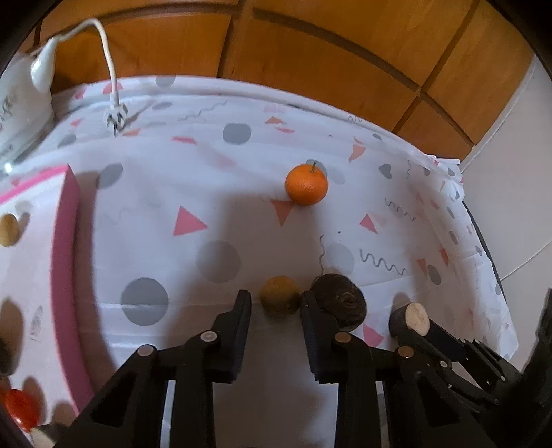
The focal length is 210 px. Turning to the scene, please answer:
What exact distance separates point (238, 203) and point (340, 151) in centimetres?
16.8

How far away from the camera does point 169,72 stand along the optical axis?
0.223 meters

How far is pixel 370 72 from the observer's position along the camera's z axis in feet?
0.876

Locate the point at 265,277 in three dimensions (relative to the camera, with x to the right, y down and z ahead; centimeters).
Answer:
(-0.6, 2.6, 14.6)

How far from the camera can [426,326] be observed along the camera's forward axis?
0.458ft

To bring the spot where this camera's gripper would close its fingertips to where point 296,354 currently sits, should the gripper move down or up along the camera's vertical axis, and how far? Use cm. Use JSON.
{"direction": "down", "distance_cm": 3.9}

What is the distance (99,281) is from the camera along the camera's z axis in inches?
3.92

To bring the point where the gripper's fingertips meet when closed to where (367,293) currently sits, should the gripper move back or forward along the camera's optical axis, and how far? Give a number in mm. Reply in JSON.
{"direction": "forward", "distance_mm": 38}

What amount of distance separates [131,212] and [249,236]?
9.4cm

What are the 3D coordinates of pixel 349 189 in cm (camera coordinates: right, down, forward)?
(9.2, -6.2, 24.2)

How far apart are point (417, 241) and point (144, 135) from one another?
1.157 ft

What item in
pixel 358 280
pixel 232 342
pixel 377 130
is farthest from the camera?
pixel 377 130

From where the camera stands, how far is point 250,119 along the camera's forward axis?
0.818 feet

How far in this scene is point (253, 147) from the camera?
0.214 m

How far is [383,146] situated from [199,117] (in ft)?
1.115

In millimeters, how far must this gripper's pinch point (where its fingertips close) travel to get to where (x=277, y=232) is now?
57

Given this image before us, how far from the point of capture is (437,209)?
0.324 meters

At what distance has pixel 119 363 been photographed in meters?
0.081

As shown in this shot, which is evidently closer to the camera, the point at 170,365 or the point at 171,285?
the point at 170,365

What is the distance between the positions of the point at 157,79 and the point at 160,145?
0.542ft

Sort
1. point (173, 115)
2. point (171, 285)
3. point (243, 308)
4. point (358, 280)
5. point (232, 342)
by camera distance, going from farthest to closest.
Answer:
1. point (173, 115)
2. point (358, 280)
3. point (171, 285)
4. point (243, 308)
5. point (232, 342)

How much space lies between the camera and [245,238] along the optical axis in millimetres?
157

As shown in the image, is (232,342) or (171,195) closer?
(232,342)

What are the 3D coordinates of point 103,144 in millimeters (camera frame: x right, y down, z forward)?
(-176, -98, 149)

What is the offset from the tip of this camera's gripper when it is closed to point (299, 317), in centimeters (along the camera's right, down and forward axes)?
(1.7, 1.8, 0.6)

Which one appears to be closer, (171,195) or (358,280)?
(171,195)

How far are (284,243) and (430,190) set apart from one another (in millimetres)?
380
